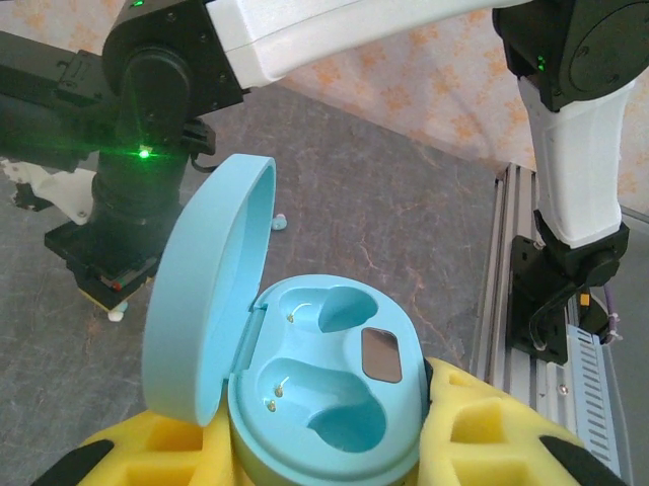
Query: What depth would a depth sensor at the camera report for the spot at <504, 113>? I need it in cm.
Result: about 69.6 centimeters
Query: What depth would a depth sensor at the camera report for the spot at <143, 107>? I need it in cm.
Result: about 21.0 centimeters
Query: What depth would a depth sensor at the camera report for the spot at <592, 425>? I need it in cm.
Result: about 41.3 centimeters
Query: What depth would a depth sensor at the camera report for the spot at <280, 116>? I need it in cm.
Result: about 68.7 centimeters
Query: What depth would a depth sensor at the camera report for the spot at <226, 342>? I need it in cm.
Result: about 7.9 centimeters
Query: What depth would a depth sensor at the camera report for the spot at <611, 439>? I need it in cm.
Result: about 40.7 centimeters
Query: Distance of the spot at <518, 421> from the lens? I need it in cm.
Result: about 6.6 centimeters
Query: How far is the spot at <143, 107> from the spot at <518, 421>? I need it in cm.
Result: about 21.7 centimeters
